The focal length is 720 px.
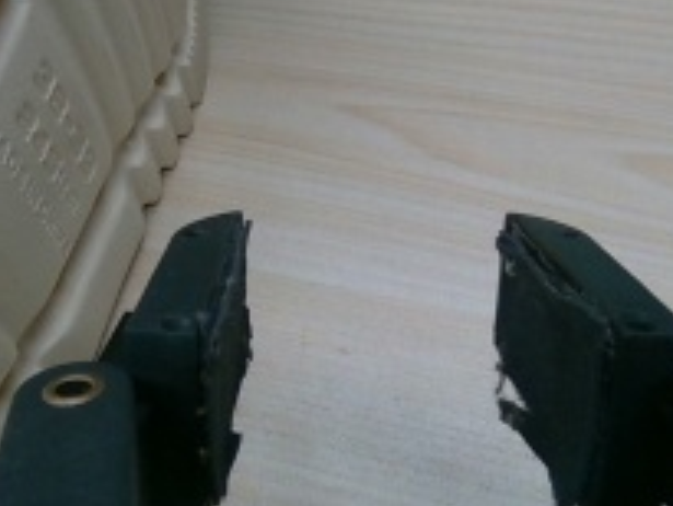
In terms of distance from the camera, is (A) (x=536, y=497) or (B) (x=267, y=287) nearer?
(A) (x=536, y=497)

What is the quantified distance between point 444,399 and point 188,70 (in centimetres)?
12.9

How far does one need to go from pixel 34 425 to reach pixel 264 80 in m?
0.192

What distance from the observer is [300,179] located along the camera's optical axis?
8.35 inches

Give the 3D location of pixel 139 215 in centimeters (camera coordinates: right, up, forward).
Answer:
(-5.4, 1.0, 19.4)

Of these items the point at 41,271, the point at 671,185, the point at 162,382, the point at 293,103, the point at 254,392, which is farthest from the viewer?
the point at 293,103

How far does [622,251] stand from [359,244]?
70mm

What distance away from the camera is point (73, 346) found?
164 millimetres

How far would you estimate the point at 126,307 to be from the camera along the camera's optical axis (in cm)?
18.5

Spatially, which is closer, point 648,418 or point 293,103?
point 648,418

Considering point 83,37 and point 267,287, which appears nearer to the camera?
point 83,37

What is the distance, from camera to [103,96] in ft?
0.555

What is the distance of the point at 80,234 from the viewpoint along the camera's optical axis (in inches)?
6.41

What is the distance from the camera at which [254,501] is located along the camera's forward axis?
155 mm

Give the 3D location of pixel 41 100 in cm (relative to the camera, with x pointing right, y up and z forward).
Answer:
(-6.0, 3.1, 14.0)

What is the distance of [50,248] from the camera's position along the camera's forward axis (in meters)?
0.150

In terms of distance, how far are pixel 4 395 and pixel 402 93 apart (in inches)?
5.94

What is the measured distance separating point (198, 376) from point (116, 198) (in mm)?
120

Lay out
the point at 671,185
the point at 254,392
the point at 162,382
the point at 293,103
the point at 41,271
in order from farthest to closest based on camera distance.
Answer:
1. the point at 293,103
2. the point at 671,185
3. the point at 254,392
4. the point at 41,271
5. the point at 162,382

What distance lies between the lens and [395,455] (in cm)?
16.0

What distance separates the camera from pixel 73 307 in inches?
6.40

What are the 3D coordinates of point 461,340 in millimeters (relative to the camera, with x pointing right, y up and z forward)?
(30, -21, 177)

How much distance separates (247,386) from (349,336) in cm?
2.8
